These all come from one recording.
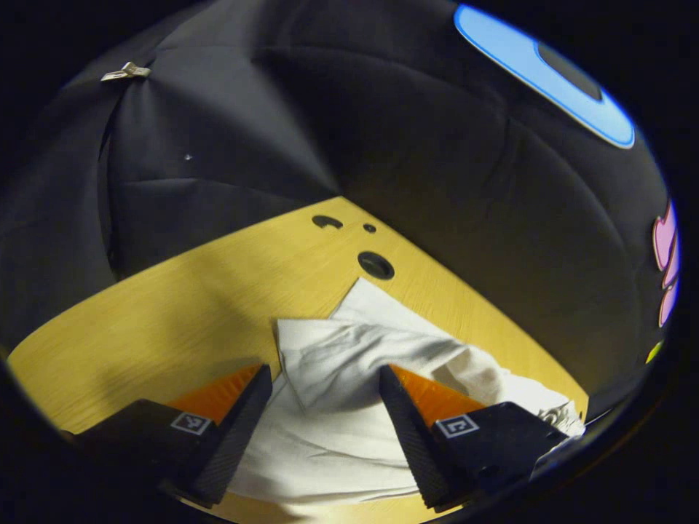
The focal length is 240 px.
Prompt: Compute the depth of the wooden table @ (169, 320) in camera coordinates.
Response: roughly 5.7 in

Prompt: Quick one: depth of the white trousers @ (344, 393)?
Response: roughly 5.7 in

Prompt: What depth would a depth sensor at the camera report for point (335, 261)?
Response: roughly 11.1 in

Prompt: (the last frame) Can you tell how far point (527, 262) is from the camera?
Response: roughly 10.4 in

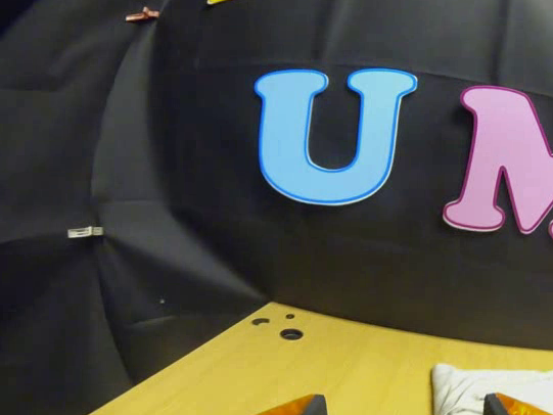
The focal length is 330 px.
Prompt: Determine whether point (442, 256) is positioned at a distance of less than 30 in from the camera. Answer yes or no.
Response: yes

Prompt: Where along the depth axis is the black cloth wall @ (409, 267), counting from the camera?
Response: roughly 24.0 in

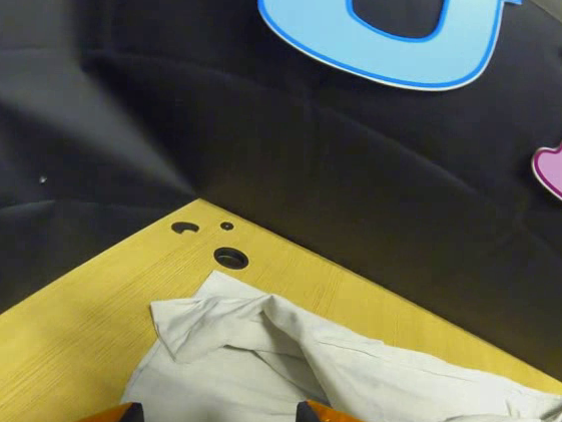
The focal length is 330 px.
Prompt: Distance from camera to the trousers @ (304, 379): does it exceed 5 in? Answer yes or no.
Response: yes

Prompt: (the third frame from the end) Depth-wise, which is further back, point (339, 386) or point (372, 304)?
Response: point (372, 304)

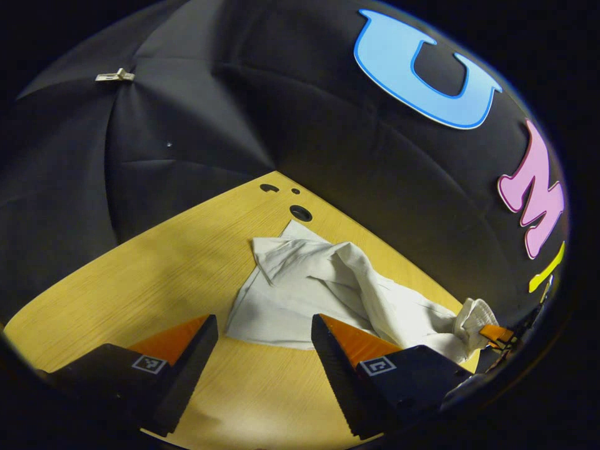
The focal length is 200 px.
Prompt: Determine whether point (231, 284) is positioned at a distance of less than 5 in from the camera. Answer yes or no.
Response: no

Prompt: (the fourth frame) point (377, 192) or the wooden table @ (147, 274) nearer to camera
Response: the wooden table @ (147, 274)

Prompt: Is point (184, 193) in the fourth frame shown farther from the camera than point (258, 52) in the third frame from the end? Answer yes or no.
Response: no

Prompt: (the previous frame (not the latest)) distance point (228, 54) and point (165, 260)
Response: roughly 13.3 in

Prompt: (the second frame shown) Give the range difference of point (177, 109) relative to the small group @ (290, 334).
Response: roughly 4.5 in

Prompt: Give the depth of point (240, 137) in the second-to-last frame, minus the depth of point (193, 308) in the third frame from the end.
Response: -16.8 in

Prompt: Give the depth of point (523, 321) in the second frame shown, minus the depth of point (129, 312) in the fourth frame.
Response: 13.8 in

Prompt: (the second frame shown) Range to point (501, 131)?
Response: roughly 17.8 in

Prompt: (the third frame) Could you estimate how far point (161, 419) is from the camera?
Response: roughly 8.5 in

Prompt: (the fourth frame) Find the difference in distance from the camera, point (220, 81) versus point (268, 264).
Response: roughly 1.8 in

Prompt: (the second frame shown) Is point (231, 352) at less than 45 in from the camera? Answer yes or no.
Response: yes

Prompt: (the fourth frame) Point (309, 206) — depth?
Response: roughly 18.3 in

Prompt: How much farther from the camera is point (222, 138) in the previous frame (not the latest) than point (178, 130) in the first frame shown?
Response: 8.7 in

